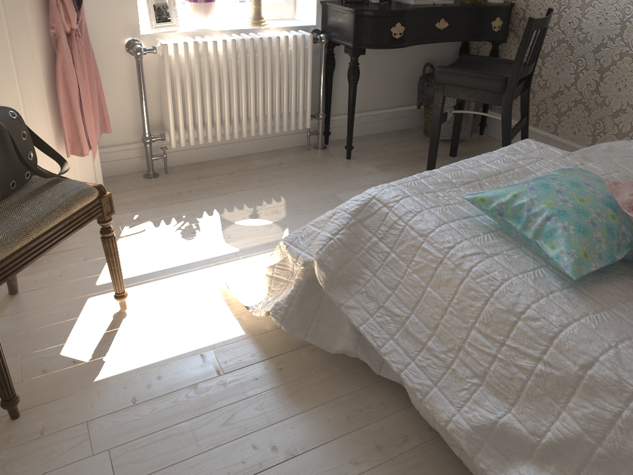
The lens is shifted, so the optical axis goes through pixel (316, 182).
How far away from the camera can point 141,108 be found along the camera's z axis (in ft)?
8.64

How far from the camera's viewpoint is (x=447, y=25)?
2979mm

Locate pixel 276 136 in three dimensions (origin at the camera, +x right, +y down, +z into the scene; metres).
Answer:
(-0.23, -0.27, 3.16)

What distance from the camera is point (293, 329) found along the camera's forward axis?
154 cm

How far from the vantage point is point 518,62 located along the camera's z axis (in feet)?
7.97

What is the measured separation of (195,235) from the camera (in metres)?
2.27

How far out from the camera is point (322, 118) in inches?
123

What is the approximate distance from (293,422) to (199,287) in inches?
26.8

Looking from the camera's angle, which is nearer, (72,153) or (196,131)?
(72,153)

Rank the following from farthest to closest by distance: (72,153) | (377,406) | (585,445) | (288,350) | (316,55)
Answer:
(316,55) → (72,153) → (288,350) → (377,406) → (585,445)

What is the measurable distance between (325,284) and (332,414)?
0.34 meters

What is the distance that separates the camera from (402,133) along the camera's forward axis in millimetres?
3511

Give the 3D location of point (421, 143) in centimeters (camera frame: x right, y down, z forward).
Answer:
(65, -24, 335)

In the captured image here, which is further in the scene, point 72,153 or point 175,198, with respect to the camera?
point 175,198

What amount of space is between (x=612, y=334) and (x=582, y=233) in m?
0.23

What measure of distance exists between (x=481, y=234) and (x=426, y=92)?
6.71 ft

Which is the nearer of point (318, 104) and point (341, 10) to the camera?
point (341, 10)

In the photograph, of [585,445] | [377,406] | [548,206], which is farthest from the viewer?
[377,406]

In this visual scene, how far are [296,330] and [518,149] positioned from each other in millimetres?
921

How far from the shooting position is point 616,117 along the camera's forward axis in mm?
2759

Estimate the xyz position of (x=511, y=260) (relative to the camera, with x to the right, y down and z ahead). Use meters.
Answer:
(0.44, 0.18, 1.23)

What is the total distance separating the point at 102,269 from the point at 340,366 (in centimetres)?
98

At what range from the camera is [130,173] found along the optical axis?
111 inches
